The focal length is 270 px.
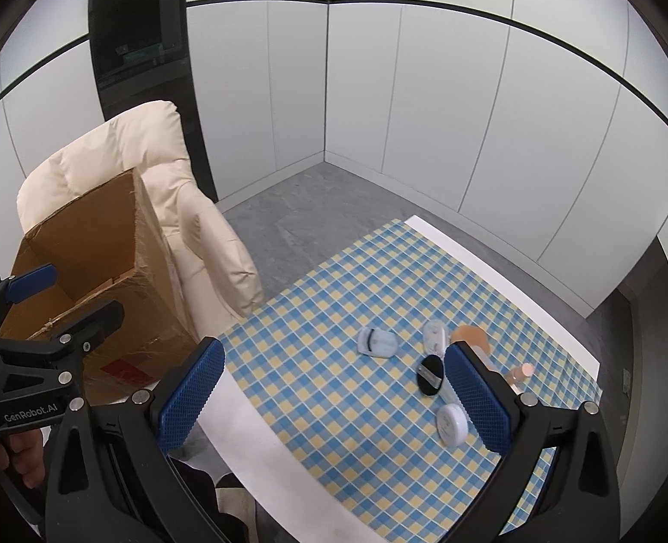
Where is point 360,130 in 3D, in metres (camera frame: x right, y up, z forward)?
(0.145, 0.749, 1.271)

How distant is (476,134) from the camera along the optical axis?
2.860 ft

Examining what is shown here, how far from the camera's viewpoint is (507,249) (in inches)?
42.08

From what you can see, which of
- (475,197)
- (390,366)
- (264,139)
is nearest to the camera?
(390,366)

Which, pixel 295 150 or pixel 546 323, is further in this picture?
pixel 295 150

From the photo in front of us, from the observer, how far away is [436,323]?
0.364 m

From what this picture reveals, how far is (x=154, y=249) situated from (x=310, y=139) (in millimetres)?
1342

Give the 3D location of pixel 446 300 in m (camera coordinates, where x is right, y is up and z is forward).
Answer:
(0.185, -0.048, 0.405)

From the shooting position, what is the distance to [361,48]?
93.0 cm

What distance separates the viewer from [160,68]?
573mm

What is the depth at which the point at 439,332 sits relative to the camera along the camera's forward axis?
353mm

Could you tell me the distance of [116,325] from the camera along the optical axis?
11.1 centimetres

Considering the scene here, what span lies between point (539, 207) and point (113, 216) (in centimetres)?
136.8

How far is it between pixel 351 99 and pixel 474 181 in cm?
74.8

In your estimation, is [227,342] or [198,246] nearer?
[227,342]

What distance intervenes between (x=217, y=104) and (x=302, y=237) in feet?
2.312

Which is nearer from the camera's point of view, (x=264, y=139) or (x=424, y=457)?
(x=424, y=457)

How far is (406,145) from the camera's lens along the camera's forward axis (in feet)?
3.778

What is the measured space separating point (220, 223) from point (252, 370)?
232 millimetres

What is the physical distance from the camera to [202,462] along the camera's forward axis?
0.553m

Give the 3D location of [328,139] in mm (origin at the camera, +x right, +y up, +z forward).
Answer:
(-34, 799, 1462)

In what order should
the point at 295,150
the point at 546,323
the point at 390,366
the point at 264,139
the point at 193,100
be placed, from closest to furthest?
the point at 390,366, the point at 546,323, the point at 193,100, the point at 264,139, the point at 295,150

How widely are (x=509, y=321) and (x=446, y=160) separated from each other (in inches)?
36.07
